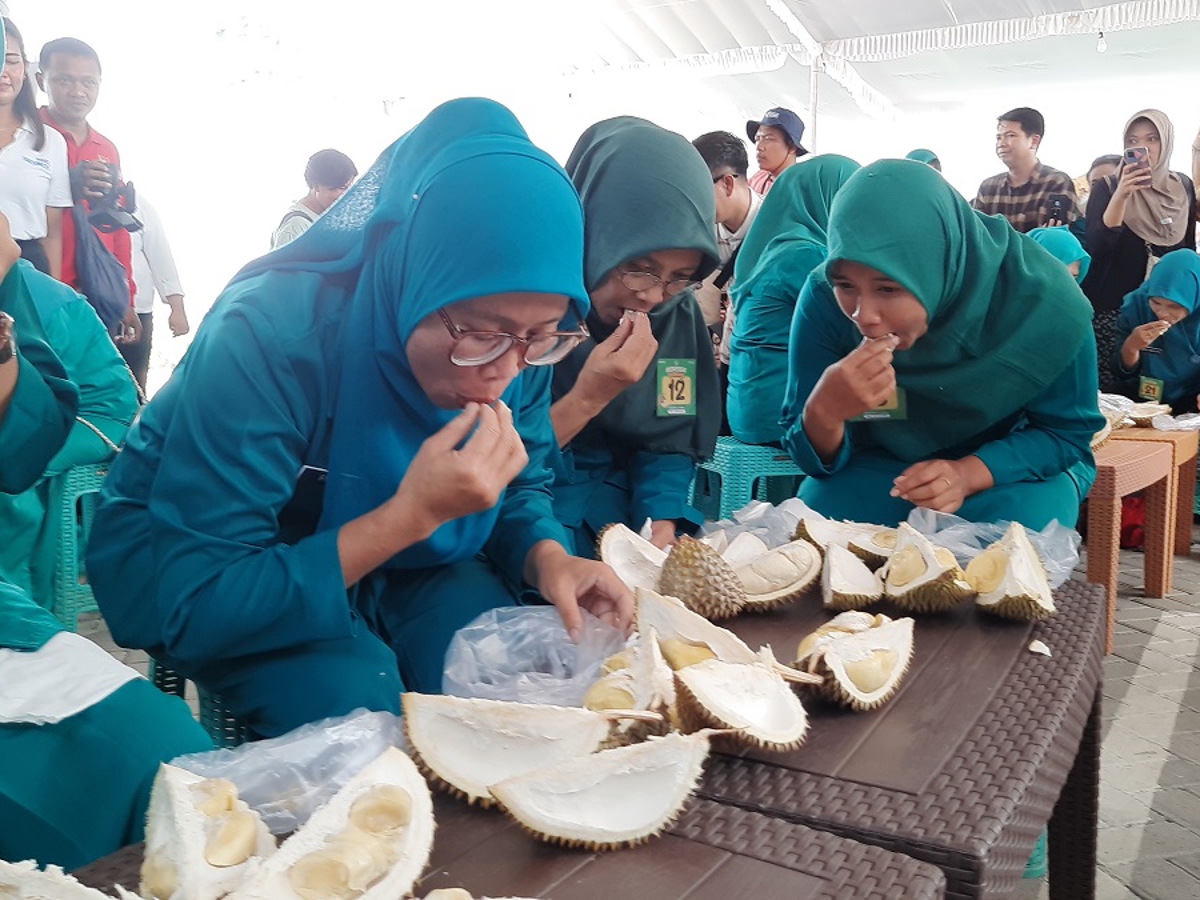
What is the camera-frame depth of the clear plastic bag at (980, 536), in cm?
168.5
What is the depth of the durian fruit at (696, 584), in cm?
135.2
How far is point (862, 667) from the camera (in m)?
1.117
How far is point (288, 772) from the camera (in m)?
0.898
